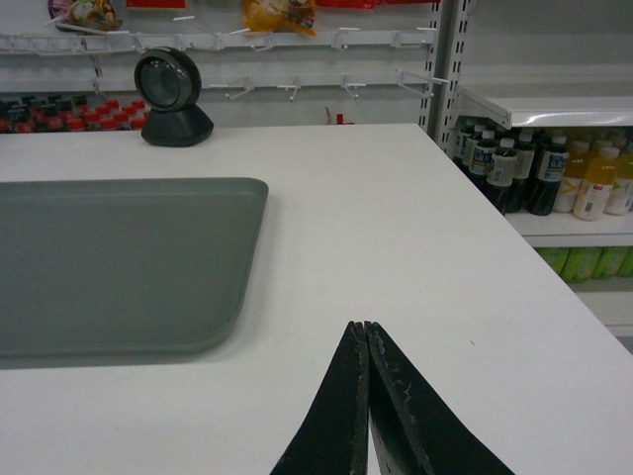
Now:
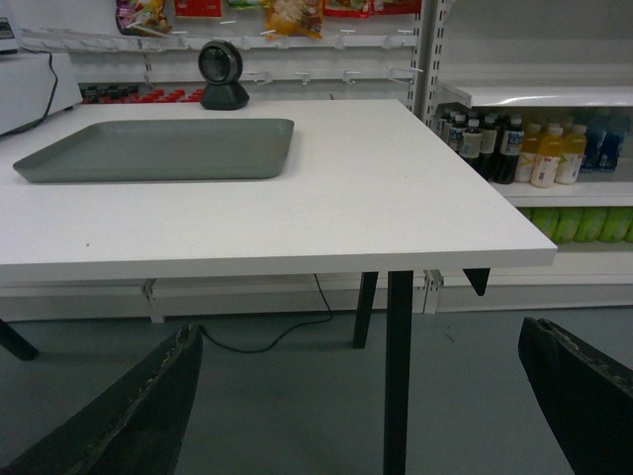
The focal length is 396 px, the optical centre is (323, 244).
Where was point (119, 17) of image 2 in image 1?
[53, 8]
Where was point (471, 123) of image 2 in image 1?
[504, 143]
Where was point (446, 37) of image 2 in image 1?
[470, 31]
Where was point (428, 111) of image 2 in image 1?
[446, 122]
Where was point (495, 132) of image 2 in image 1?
[532, 152]
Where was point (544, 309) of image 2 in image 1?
hidden
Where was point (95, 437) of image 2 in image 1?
on the gripper
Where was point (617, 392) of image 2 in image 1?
on the gripper
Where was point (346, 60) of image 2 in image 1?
[345, 62]
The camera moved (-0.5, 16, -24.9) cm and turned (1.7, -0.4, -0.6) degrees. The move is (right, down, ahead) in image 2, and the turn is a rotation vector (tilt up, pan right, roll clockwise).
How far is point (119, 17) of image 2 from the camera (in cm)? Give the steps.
In image 1: (53, 8)
Lens distortion: small
With the camera's turn undone = (53, 8) rotated by (-1.7, 0.4, 0.6) degrees = (64, 22)
Parallax in x = 64 - 119 = -55 px
Pixels from centre = 64 - 323 = -259 px
Depth = (focal length * move right - pixels from centre * move ahead) / parallax = (396 * (-0.5) - (-259) * (-24.9)) / (-55) = (-198 - 6449.1) / (-55) = -6647.1 / (-55) = 120.9 cm
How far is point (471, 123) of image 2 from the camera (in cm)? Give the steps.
In image 1: (504, 143)
Lens distortion: small
With the camera's turn undone = (504, 143) rotated by (-1.7, 0.4, 0.6) degrees = (507, 157)
Parallax in x = 507 - 471 = 36 px
Pixels from centre = 507 - 323 = 184 px
Depth = (focal length * move right - pixels from centre * move ahead) / parallax = (396 * (-0.5) - 184 * (-24.9)) / 36 = (-198 - (-4581.6)) / 36 = 4383.6 / 36 = 121.8 cm
